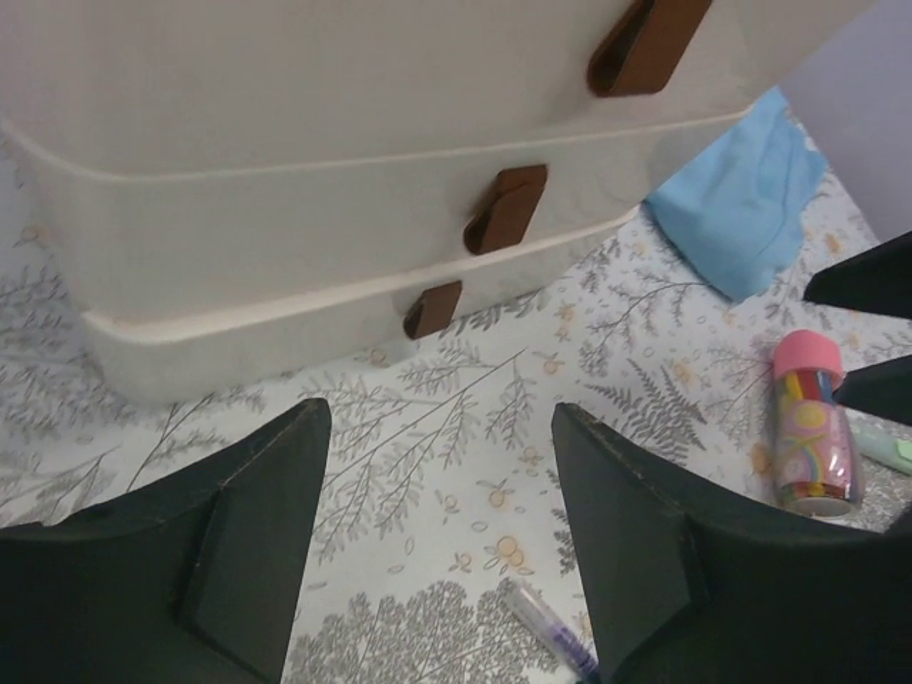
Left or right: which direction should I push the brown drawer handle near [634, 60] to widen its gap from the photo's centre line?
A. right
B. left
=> A. right
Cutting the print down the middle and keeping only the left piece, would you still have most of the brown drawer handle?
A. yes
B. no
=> B. no
